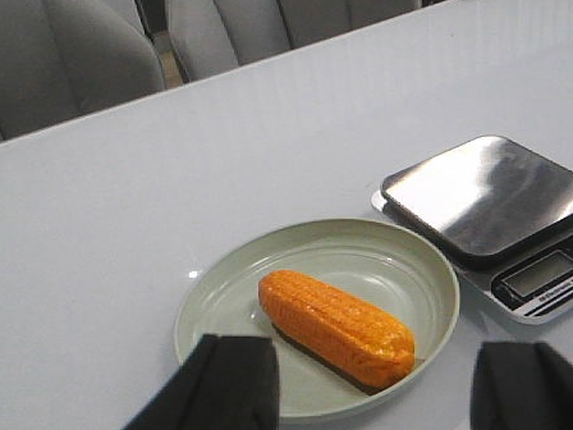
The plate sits 49.5 cm from the camera.
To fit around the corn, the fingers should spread 4.6 cm.
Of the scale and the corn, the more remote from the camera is the scale.
